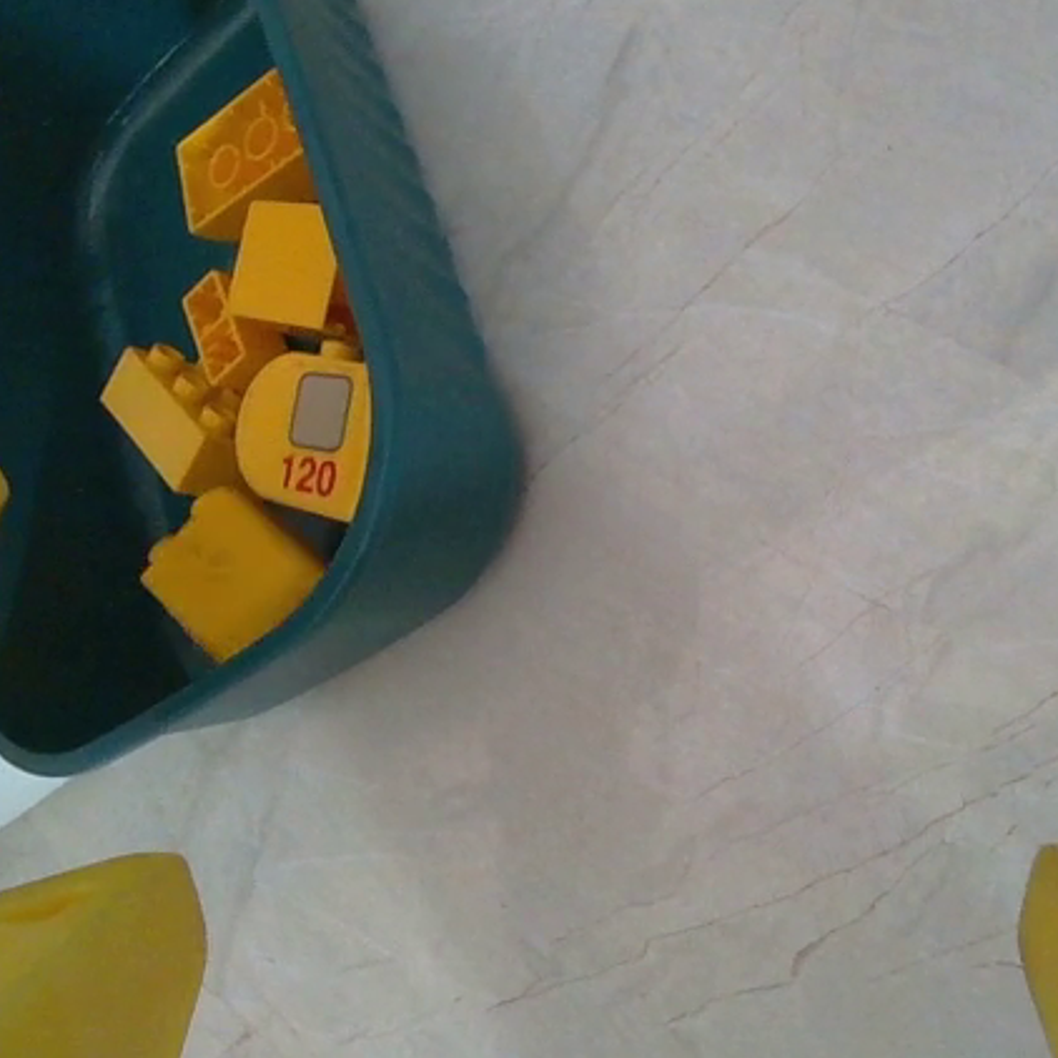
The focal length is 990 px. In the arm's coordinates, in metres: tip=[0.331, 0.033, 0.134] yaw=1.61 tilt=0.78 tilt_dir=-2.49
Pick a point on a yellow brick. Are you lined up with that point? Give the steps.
Yellow brick: at (161, 399)
Spot straight below the gripper: (908, 781)
Gap right in the image ~ -0.190 m
Gap up in the image ~ 0.101 m
Image right, in the arm's axes = (cos(yaw), sin(yaw)) = (cos(1.61), sin(1.61)) = (-0.039, 0.999)
Image up, in the arm's axes = (-sin(yaw), cos(yaw)) = (-0.999, -0.039)
Move = gap right * image right + gap up * image up = -0.190 * (-0.039, 0.999) + 0.101 * (-0.999, -0.039) = (-0.093, -0.194) m
New position = tip + move = (0.331, 0.033) + (-0.093, -0.194) = (0.238, -0.161) m
Distance to move = sqrt((-0.093)**2 + (-0.194)**2) = 0.215 m
Lined up (within 0.02 m)? 0.215 >= 0.02, so no
